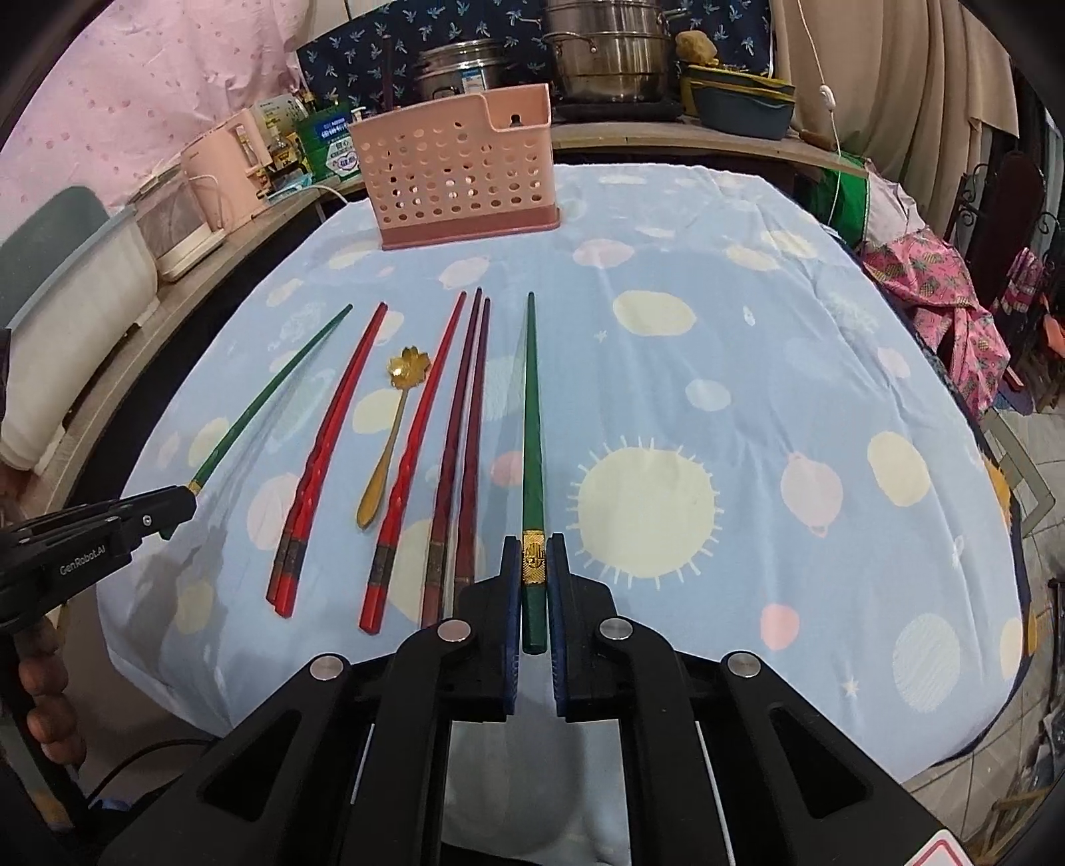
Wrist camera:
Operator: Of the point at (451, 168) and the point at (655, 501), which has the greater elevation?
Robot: The point at (451, 168).
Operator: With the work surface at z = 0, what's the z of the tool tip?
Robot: 3.1 cm.
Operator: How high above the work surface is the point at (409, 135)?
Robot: 11.5 cm.
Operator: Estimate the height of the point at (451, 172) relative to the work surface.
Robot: 6.8 cm.
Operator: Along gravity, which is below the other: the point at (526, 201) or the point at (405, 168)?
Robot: The point at (526, 201).
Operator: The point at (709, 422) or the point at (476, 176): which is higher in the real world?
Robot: The point at (476, 176).
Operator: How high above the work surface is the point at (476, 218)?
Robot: 1.7 cm.
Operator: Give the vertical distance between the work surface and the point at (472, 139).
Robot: 9.7 cm.
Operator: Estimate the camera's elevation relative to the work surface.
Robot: 15.5 cm.
